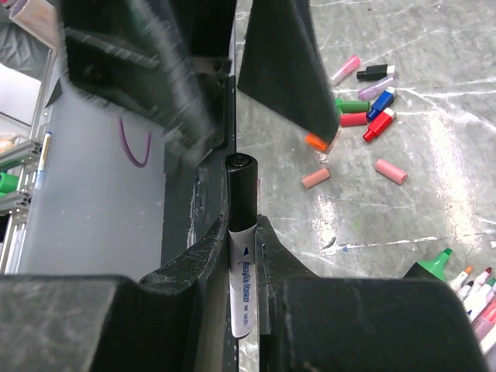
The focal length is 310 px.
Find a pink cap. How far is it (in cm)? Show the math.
Position in the image: (384, 168)
Opposite edges: (377, 163), (404, 180)
Apparent span = sqrt((404 - 377)^2 + (180 - 163)^2) = 32 px
Physical span: about 3.2 cm
Depth = focal length * physical span / apparent span = 310 * 3.2 / 32 = 31.0 cm
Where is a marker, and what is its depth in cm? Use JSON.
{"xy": [242, 167], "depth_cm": 11.4}
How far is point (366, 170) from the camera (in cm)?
32.6
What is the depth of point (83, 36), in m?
0.120
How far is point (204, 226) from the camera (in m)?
0.402
